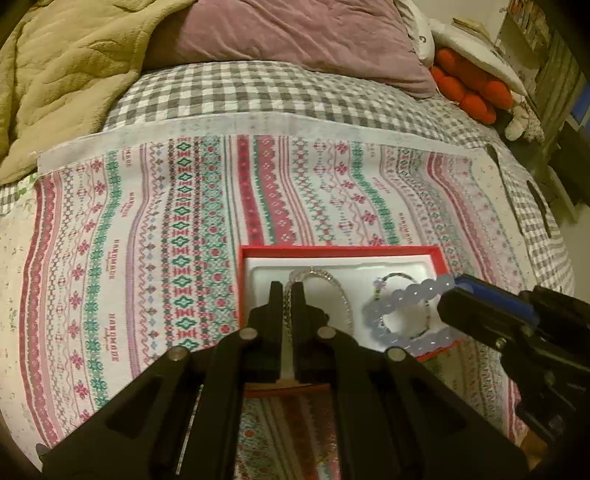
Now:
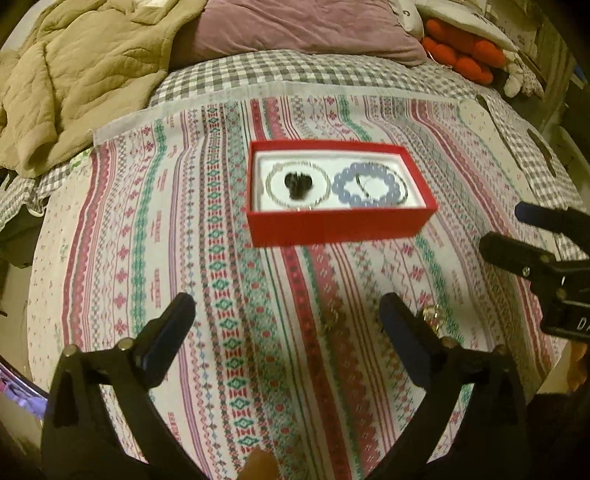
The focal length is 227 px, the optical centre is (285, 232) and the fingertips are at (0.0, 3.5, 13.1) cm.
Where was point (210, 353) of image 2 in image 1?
out of view
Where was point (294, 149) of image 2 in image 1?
[305, 254]
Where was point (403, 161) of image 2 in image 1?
[432, 261]
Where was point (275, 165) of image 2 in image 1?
[276, 281]
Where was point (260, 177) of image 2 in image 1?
[255, 298]
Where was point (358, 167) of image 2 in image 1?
[386, 284]
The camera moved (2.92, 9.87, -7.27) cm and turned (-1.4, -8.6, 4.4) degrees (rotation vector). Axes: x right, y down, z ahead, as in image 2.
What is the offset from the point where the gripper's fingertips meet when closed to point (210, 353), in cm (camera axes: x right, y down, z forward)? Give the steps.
Same point in image 1: out of view, so can't triangulate
Depth by eye ≈ 16.7 cm
Right of the camera ≈ -6.4 cm
Down from the camera ≈ 10.4 cm
From the fingertips = (right, down, depth) - fingertips = (-6.4, 10.4, 16.7) - (0.0, 3.5, 13.1) = (-6.4, 6.9, 3.6) cm
Would the fingertips close on that exact spot? no
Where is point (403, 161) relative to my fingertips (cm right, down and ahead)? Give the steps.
Same point in image 1: (432, 261)
Lens distortion: too large to triangulate
Depth by eye ≈ 23.3 cm
Right of the camera ≈ 14.0 cm
Down from the camera ≈ -8.4 cm
From the fingertips = (right, down, depth) - fingertips = (14.0, -8.4, 23.3) - (0.0, 3.5, 13.1) = (14.0, -11.9, 10.2) cm
Would the fingertips close on that exact spot? no
